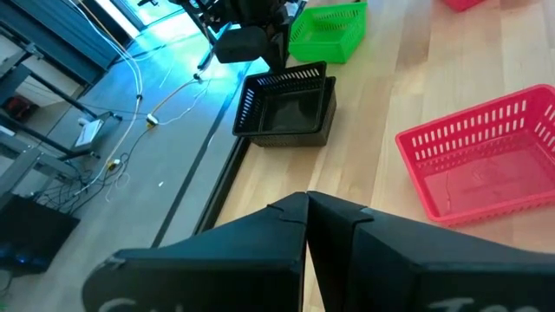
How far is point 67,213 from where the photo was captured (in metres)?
2.466

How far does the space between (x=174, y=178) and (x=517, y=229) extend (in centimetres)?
205.2

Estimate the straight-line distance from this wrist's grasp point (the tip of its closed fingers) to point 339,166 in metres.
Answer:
0.310

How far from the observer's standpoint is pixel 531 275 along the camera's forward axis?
35mm

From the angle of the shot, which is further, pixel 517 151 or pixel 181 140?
pixel 181 140

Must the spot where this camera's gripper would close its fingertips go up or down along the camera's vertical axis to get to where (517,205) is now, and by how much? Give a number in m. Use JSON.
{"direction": "down", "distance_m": 0.024}

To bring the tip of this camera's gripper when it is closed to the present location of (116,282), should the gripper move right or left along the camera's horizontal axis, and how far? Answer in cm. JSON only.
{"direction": "left", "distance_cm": 3.1}

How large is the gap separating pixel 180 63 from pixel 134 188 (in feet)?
5.603

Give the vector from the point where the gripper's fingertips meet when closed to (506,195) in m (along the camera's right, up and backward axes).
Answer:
(0.226, -0.019, -0.180)

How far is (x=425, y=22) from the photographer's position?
1.649ft

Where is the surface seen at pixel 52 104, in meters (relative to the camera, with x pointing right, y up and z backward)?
(-3.431, 0.818, -4.197)

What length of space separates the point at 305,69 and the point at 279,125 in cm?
10.6

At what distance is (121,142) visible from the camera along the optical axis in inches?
110.68

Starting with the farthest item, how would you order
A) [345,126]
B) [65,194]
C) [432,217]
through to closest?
1. [65,194]
2. [345,126]
3. [432,217]

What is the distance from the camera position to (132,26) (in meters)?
4.376

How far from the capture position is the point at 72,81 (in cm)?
403.3

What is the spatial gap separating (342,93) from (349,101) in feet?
0.092

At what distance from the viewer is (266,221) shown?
0.066m

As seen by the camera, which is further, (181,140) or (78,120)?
(78,120)

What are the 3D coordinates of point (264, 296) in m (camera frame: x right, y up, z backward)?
(-0.002, -0.018, -0.036)

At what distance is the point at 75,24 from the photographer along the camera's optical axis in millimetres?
3743

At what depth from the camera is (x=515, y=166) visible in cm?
30.0

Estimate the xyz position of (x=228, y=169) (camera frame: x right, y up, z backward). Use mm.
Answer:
(-89, -19, -489)

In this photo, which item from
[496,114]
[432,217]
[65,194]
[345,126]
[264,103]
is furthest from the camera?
[65,194]

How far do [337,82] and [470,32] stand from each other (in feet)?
0.718

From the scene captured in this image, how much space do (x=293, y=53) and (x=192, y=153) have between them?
1698mm

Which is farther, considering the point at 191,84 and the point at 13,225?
the point at 191,84
